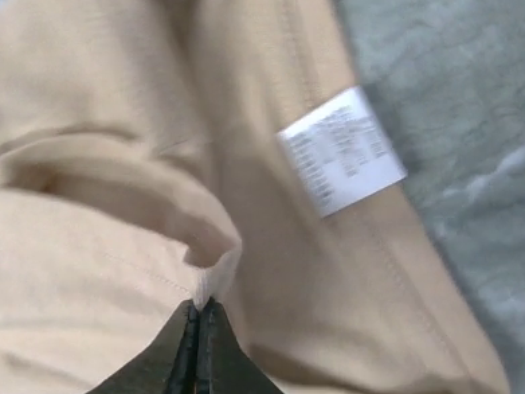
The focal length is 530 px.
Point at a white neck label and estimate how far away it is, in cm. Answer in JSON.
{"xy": [341, 149], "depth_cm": 16.2}
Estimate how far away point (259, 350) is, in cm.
20.4
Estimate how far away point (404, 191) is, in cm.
16.5
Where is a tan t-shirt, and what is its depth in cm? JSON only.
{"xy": [87, 250], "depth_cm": 20.5}
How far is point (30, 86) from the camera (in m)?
0.188
